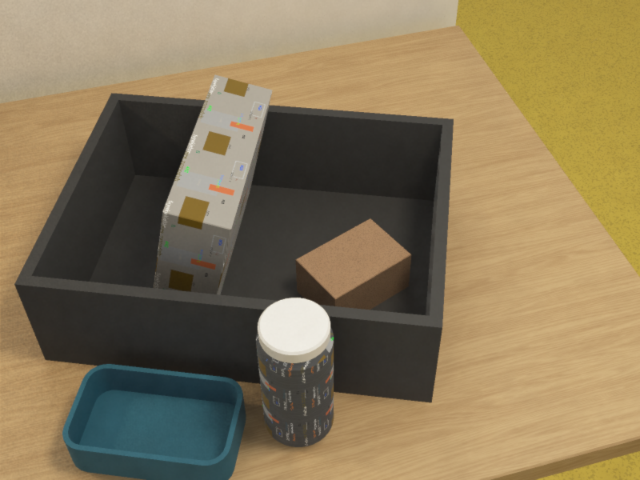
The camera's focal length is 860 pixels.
How far is the tray near [155, 424] from me, looking through this camera in centimetres?
83.9

How far does the camera sit from the spot at pixel [629, 420] in centimetres?
83.9

Which is nearer to us in this shot, the jar near [296, 371] or the box near [354, 269]?
jar

Need depth of the spot at pixel [101, 178] from the camera. I need it in centimetres.
97.6

Along the viewing direction, how far away is the spot at pixel [465, 194] in centimetres?
106.3

Calculate the distance from the box near [354, 269] to the tray near [155, 424]. I need it in centimetres.
25.5

How long would a straight line from the jar near [296, 371] to the spot at pixel [132, 218] be in centimetres?
39.5

Between the spot at pixel [283, 333] and the spot at pixel [342, 213], which is further from where the shot was taken?
spot at pixel [342, 213]

